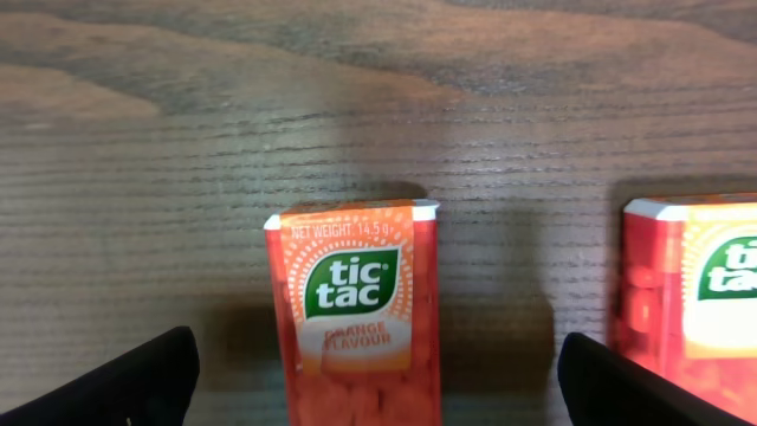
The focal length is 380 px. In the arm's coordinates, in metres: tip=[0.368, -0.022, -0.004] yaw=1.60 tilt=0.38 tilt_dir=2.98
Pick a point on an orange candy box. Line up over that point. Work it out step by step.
Orange candy box: at (354, 314)
Going straight down, the gripper lands at: (371, 355)
Offset right in the image ~ -0.004 m
Offset up in the image ~ 0.014 m
Image right, in the arm's axes = (cos(yaw), sin(yaw)) = (cos(1.60), sin(1.60)) = (-0.029, 1.000)
Image up, in the arm's axes = (-sin(yaw), cos(yaw)) = (-1.000, -0.029)
Move = offset right * image right + offset up * image up = -0.004 * (-0.029, 1.000) + 0.014 * (-1.000, -0.029) = (-0.014, -0.004) m
New position = tip + move = (0.368, -0.022) + (-0.014, -0.004) = (0.354, -0.026) m
Length of the move = sqrt((-0.014)**2 + (-0.004)**2) = 0.015 m
Lined up to begin with (within 0.02 m)? 0.015 < 0.02, so yes
